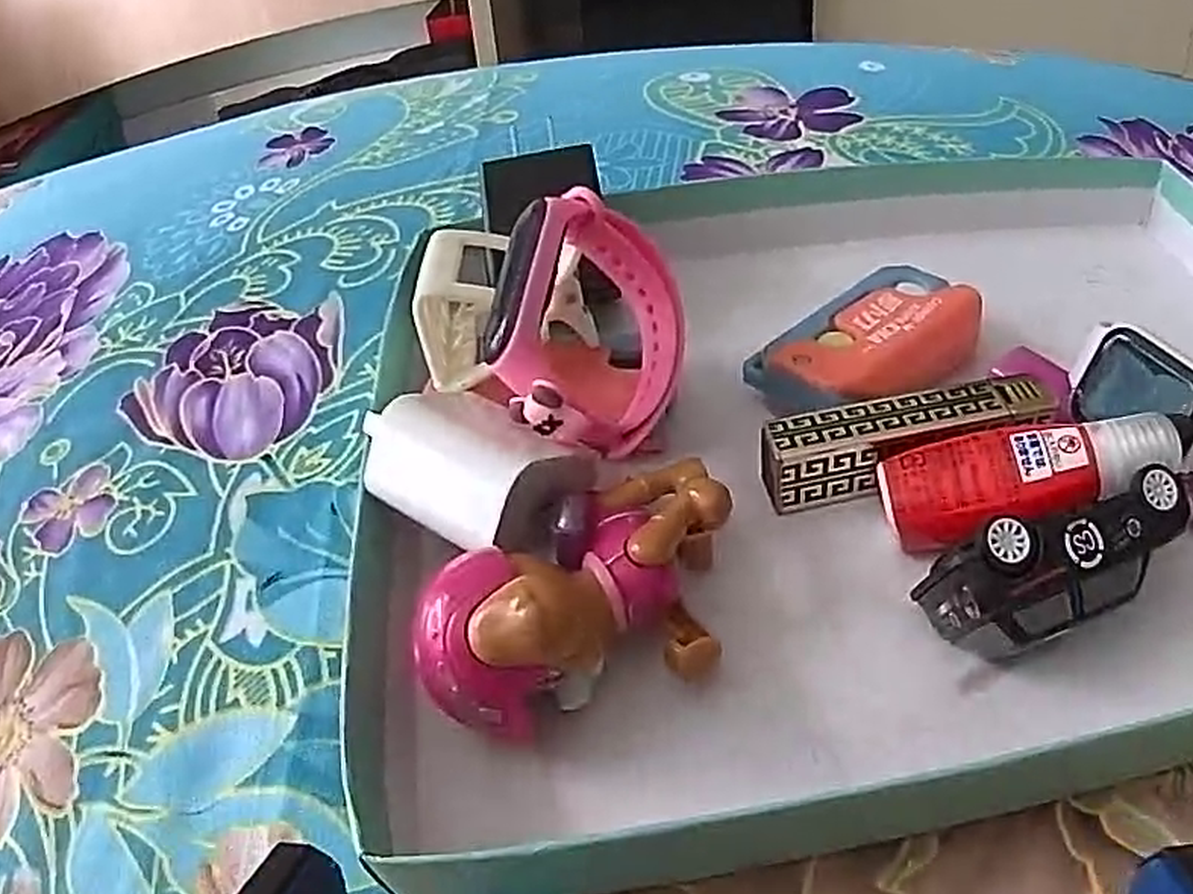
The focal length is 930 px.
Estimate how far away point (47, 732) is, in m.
0.20
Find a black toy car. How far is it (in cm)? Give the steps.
Location: (1025, 581)
Edge pixels: (1037, 517), (1084, 620)
Size in the image = √((1084 - 1037)² + (620 - 517)²) = 113 px
Actual size ≈ 2.5 cm
Distance from the camera = focal length × actual size / size in the image = 930 × 2.5 / 113 = 20.6 cm
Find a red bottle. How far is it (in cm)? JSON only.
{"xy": [942, 493], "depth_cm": 21.5}
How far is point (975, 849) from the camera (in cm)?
18.3
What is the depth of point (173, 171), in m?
0.40
